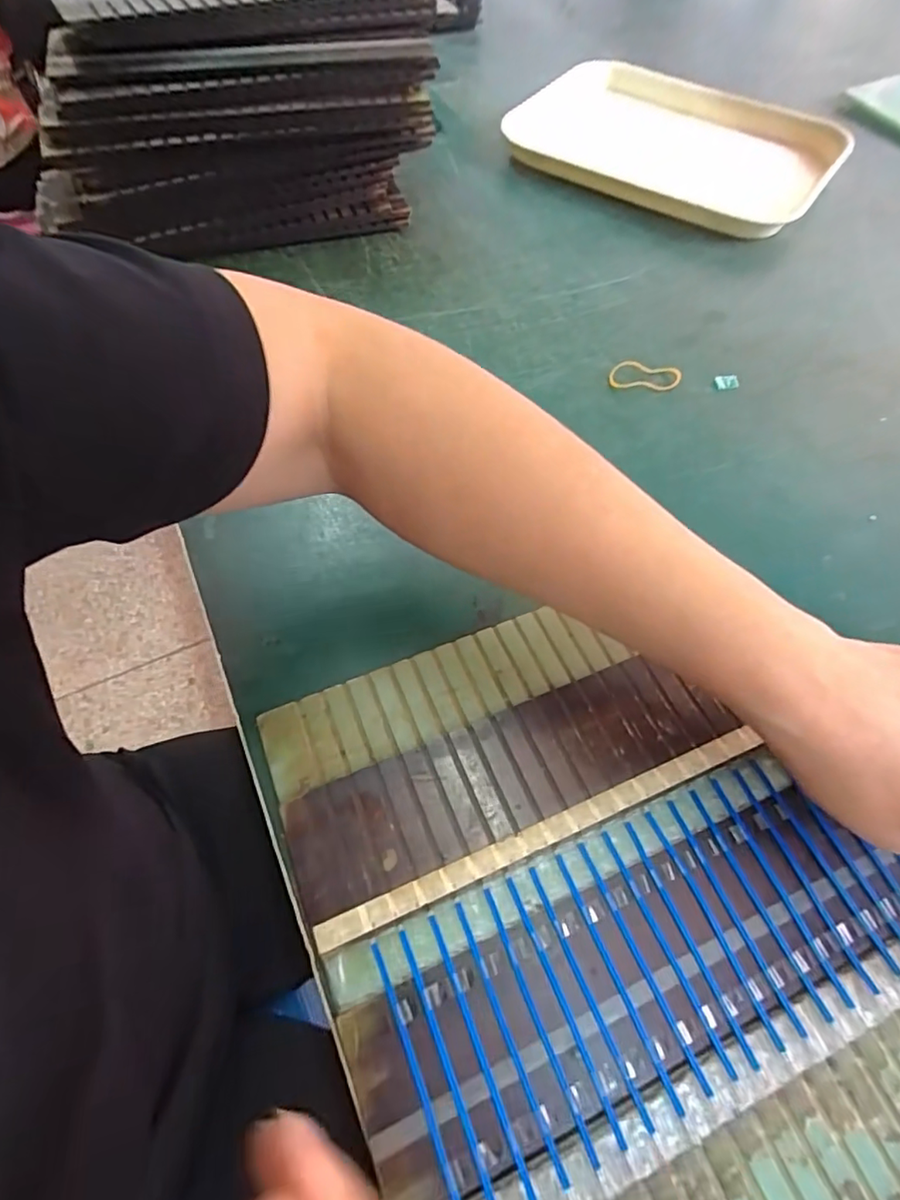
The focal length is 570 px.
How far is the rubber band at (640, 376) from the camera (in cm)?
41.3
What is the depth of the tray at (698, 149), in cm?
57.2
